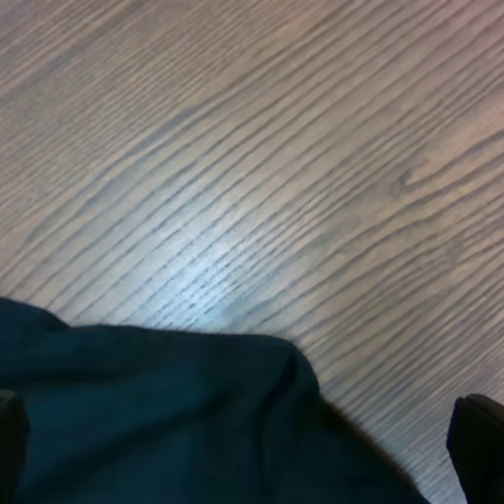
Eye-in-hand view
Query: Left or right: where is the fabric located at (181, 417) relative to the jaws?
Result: Aligning the TCP with the fabric located at (181, 417) requires a shift to the left.
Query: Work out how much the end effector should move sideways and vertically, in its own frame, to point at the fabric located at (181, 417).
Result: The in-plane displacement from the gripper axis to the fabric located at (181, 417) amounts to 1.3 in to the left and 5.0 in down.
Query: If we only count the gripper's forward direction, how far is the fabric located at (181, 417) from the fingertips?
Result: Moving straight along its axis, the tool tip reaches the level of the fabric located at (181, 417) after 5.0 in.
